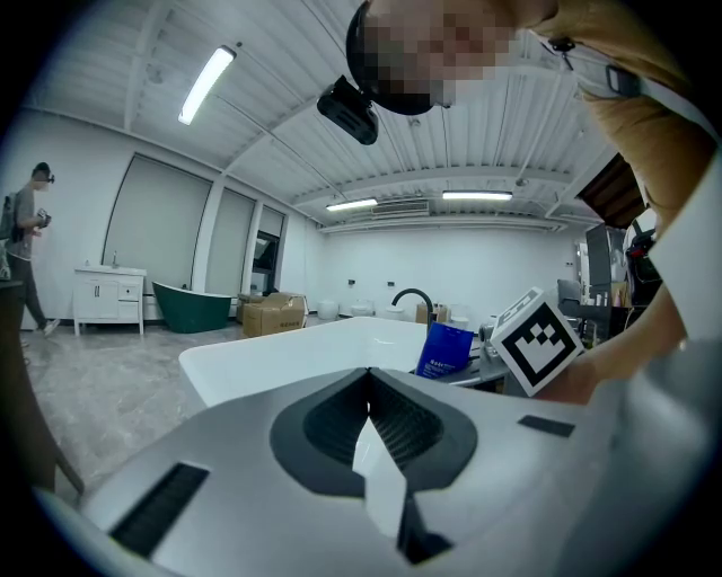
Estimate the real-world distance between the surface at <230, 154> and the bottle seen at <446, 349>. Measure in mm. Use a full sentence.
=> The segment joining the surface at <230, 154> and the bottle seen at <446, 349> has a length of 3829 mm.
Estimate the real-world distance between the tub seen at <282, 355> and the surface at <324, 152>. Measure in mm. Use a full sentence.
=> The segment joining the tub seen at <282, 355> and the surface at <324, 152> has a length of 2861 mm.
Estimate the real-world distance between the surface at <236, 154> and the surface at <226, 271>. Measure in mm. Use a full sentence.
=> The segment joining the surface at <236, 154> and the surface at <226, 271> has a length of 2140 mm.
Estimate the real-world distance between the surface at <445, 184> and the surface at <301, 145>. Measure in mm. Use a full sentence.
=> The segment joining the surface at <445, 184> and the surface at <301, 145> has a length of 2528 mm.
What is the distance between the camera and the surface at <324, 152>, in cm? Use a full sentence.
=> The surface at <324, 152> appears at a camera distance of 221.7 cm.
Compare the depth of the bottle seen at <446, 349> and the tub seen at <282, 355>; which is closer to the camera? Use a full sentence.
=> Looking at the bottle seen at <446, 349> and the tub seen at <282, 355>, what sits nearer the lens is the bottle.
